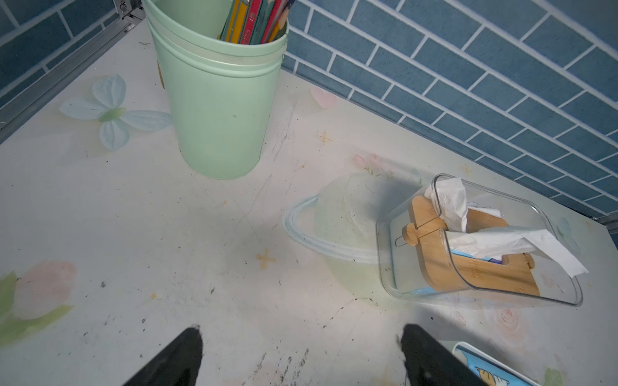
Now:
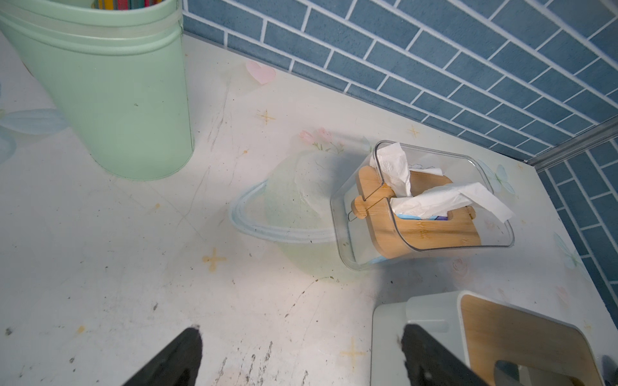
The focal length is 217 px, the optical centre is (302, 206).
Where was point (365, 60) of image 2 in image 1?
[424, 96]
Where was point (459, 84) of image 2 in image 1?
[522, 128]
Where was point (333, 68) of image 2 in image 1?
[390, 100]
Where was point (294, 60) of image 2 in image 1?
[354, 89]
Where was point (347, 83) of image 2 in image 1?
[401, 115]
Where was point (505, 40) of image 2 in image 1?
[581, 89]
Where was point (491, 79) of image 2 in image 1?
[561, 127]
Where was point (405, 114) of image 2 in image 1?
[458, 151]
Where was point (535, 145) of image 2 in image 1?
[608, 202]
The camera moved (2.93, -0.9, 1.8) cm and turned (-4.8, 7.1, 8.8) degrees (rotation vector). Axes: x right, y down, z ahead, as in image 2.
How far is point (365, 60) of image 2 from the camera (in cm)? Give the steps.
Match in image 1: (424, 96)
Lens distortion: small, but non-square pixels can throw off triangulation
Depth ~ 42.4 cm
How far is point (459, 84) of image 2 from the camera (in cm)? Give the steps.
Match in image 1: (522, 128)
Lens distortion: small, but non-square pixels can throw off triangulation
Depth ~ 46.1 cm
